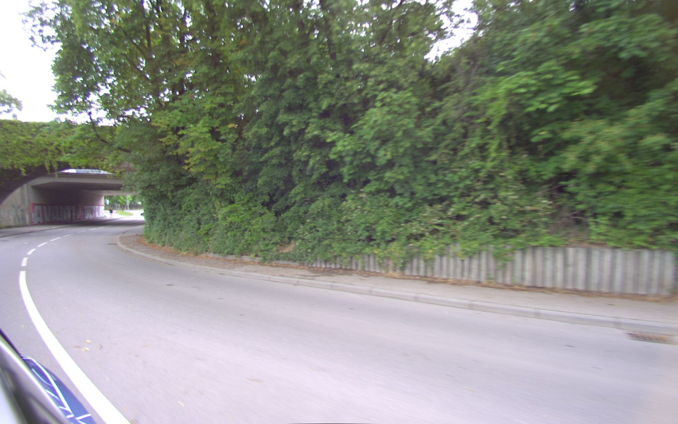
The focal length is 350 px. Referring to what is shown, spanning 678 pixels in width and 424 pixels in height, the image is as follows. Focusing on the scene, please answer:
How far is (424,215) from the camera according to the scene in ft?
27.2

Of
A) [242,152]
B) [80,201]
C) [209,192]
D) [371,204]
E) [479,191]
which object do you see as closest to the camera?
[479,191]

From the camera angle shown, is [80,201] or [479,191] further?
[80,201]

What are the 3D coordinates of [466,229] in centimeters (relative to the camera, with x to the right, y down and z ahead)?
(296, 40, 784)

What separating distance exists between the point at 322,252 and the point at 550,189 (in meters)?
5.63

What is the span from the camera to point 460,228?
7.80 meters

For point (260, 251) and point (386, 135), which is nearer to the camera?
point (386, 135)

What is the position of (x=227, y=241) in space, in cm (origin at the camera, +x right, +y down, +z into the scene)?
(-364, 101, 1212)

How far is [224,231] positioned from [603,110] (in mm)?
10872

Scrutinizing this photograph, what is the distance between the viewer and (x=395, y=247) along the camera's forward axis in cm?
853

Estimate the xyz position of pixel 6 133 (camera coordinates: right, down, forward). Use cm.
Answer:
(-2293, -528, 2470)

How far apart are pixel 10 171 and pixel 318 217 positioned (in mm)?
29065

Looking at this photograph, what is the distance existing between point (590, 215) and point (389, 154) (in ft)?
14.5

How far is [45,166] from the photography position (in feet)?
84.3

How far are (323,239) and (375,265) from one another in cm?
176

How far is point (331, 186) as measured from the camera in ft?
34.0

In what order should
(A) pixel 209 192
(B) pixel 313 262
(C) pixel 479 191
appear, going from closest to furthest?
(C) pixel 479 191, (B) pixel 313 262, (A) pixel 209 192

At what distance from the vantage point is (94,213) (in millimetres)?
66015

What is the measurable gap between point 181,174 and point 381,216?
1011 centimetres

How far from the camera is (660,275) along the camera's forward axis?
5992mm

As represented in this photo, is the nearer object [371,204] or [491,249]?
[491,249]

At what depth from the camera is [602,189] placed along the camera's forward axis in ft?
20.9

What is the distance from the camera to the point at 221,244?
12.2 m
